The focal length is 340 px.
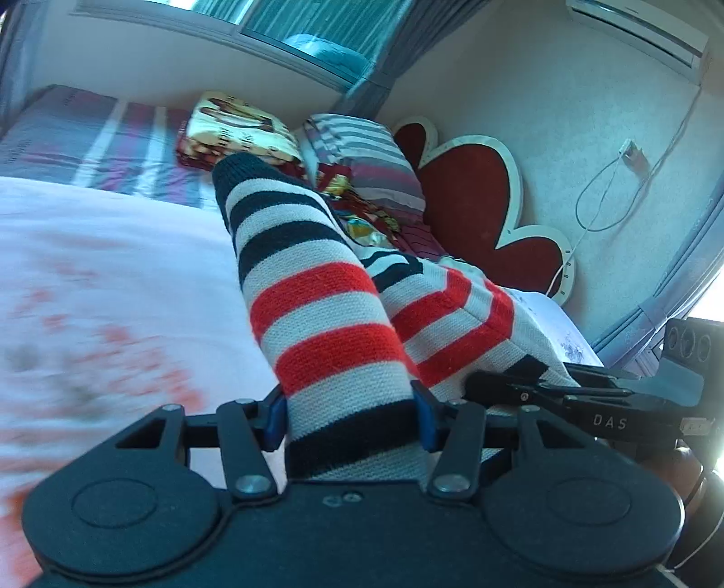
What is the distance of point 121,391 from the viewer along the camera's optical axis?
17.8cm

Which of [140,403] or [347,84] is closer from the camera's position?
[140,403]

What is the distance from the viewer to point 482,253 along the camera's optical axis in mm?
1454

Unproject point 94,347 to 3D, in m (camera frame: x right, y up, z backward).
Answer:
(-0.179, -0.028, -0.182)

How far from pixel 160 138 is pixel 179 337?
1.15m

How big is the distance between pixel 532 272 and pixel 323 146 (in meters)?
1.07

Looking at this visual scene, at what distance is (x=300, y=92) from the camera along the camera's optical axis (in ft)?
4.91

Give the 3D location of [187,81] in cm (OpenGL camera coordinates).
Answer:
(-77.1, 105.8, -117.2)

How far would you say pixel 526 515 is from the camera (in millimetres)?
48

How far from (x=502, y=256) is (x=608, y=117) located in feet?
2.90

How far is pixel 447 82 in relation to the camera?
5.497 ft

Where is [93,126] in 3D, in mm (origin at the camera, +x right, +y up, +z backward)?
(-926, 646, -800)

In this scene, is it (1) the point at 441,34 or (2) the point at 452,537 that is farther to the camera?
(1) the point at 441,34

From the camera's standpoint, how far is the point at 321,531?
0.164 ft

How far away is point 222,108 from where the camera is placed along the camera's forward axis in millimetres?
1146

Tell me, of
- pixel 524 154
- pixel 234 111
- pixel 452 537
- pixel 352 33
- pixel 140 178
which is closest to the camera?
pixel 452 537

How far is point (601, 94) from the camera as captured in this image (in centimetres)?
99.5

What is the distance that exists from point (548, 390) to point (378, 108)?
6.442 ft

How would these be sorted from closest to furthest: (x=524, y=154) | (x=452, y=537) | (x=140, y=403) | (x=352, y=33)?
1. (x=452, y=537)
2. (x=140, y=403)
3. (x=524, y=154)
4. (x=352, y=33)

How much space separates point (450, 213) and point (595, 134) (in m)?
0.86

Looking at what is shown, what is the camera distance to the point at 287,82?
1.43m

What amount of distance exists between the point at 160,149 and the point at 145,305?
1.01 meters

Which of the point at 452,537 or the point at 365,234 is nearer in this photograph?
the point at 452,537
